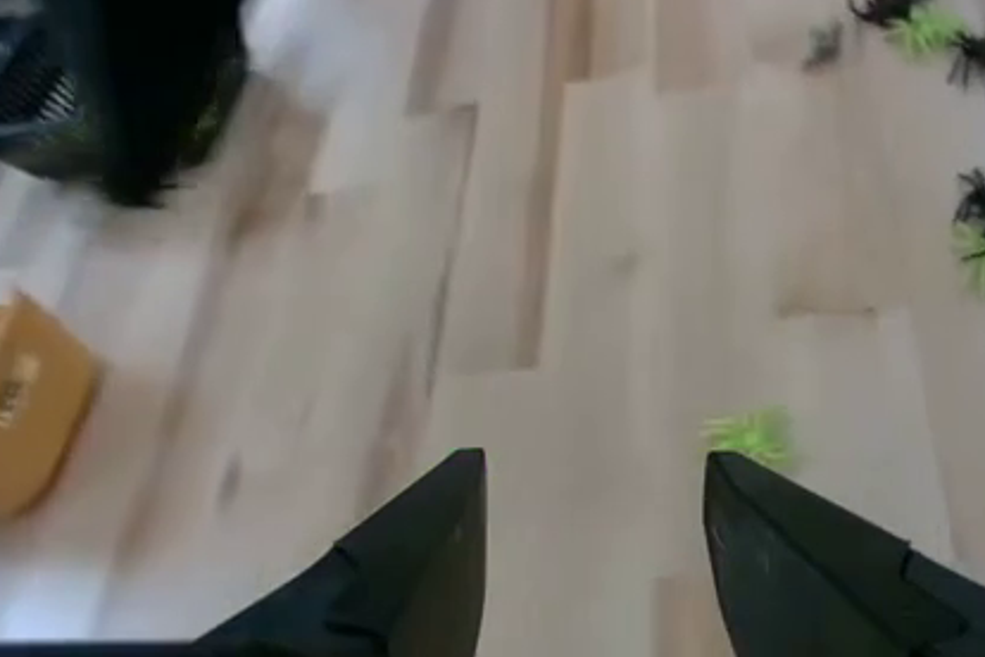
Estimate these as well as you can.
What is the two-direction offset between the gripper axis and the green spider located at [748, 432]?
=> 6.2 centimeters to the right and 5.7 centimeters down
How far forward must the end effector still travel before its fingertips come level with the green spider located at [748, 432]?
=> 13.3 centimeters
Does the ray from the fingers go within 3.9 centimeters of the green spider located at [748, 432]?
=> nope
